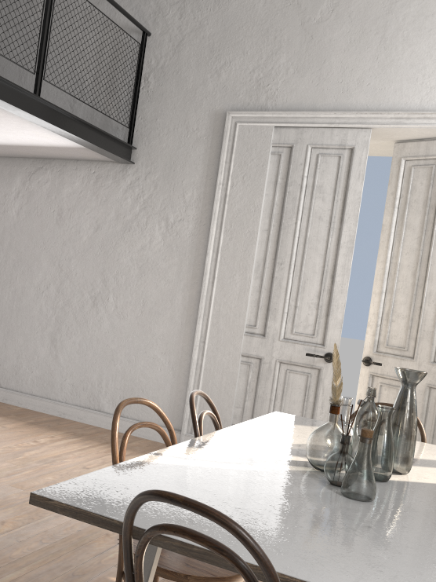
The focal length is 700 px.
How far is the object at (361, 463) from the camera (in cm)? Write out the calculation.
Opposite edges: (365, 427), (356, 500)
True size ≈ 22.3 cm
Size in pixels = √((365 − 356)² + (500 − 427)²) = 74 px
Depth = focal length × true size ÷ size in pixels = 700 × 22.3 ÷ 74 = 210.9 cm
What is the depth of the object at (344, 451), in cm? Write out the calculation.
Opposite edges: (362, 402), (327, 480)
True size ≈ 27.6 cm
Size in pixels = √((362 − 327)² + (480 − 402)²) = 85 px
Depth = focal length × true size ÷ size in pixels = 700 × 27.6 ÷ 85 = 227.3 cm
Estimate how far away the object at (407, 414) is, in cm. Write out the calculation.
Opposite edges: (411, 369), (398, 473)
True size ≈ 39.0 cm
Size in pixels = √((411 − 398)² + (473 − 369)²) = 105 px
Depth = focal length × true size ÷ size in pixels = 700 × 39.0 ÷ 105 = 260.0 cm
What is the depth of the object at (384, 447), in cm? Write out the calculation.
Opposite edges: (383, 403), (382, 482)
True size ≈ 27.2 cm
Size in pixels = √((383 − 382)² + (482 − 403)²) = 79 px
Depth = focal length × true size ÷ size in pixels = 700 × 27.2 ÷ 79 = 241.0 cm
